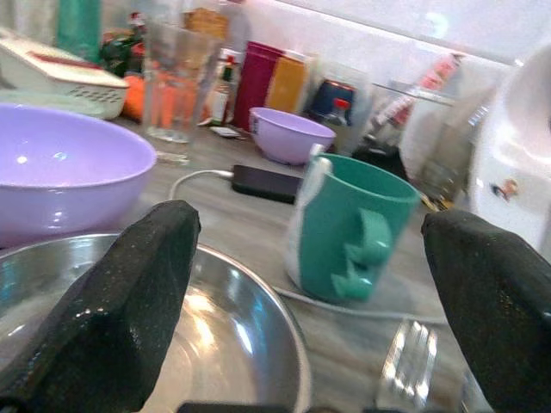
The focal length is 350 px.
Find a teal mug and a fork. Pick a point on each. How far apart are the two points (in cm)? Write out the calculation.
Teal mug: pixel (355, 208), depth ≈ 21.7 cm
Fork: pixel (405, 383), depth ≈ 19.8 cm
Difference in the image plane ≈ 10.2 cm
Depth difference = 21.7 - 19.8 = 1.9 cm
Straight-line distance = √(difference in the image plane² + depth difference²) = √(10.2² + 1.9²) = 10.4 cm
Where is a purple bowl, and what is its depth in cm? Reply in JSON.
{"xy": [73, 169], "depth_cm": 26.7}
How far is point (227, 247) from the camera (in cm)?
28.3
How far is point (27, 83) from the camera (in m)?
0.466
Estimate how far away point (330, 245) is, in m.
0.232
